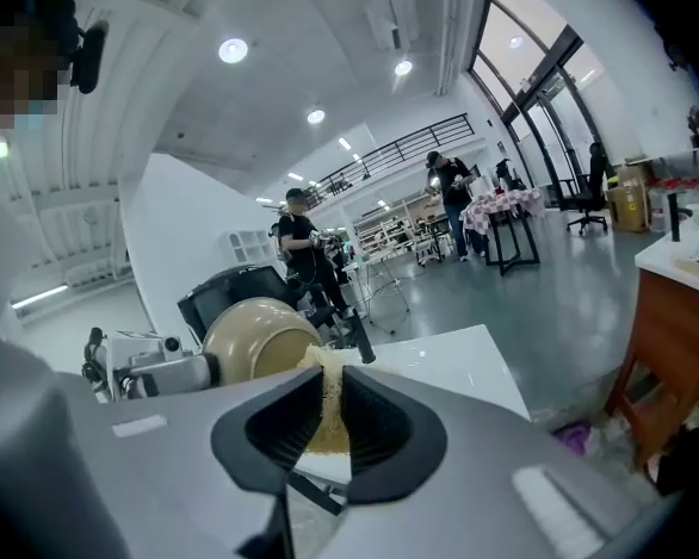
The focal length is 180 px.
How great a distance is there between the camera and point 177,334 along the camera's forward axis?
116.4 cm

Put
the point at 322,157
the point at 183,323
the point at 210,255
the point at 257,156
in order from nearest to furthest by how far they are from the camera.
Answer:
1. the point at 183,323
2. the point at 210,255
3. the point at 257,156
4. the point at 322,157

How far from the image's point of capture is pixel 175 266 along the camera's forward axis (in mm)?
1824

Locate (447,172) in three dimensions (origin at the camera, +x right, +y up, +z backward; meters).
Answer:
(1.379, 1.466, -2.140)

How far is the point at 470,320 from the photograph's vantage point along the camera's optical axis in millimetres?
1302

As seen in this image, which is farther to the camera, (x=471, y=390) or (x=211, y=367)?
(x=471, y=390)

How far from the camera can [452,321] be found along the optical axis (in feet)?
4.61

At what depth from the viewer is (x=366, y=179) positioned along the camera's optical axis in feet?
18.29

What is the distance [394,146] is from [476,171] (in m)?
3.24

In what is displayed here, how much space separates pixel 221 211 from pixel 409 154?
225.24 inches

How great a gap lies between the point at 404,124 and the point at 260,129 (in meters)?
4.74

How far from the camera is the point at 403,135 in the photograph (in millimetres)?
5041

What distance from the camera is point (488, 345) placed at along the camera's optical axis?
0.38 m

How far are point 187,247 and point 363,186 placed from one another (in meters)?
5.25

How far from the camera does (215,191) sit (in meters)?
2.75

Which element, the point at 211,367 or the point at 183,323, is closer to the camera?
the point at 211,367

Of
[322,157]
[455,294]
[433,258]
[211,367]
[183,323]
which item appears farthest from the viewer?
[322,157]

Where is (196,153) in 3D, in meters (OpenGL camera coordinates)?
(-4.894, 4.148, -3.940)

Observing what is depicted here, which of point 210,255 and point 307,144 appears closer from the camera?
point 210,255

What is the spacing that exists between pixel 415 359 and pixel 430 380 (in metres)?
0.09

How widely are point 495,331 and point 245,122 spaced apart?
7.11m

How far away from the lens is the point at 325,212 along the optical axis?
6257mm

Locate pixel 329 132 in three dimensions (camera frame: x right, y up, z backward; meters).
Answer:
(-0.612, 5.218, -5.354)
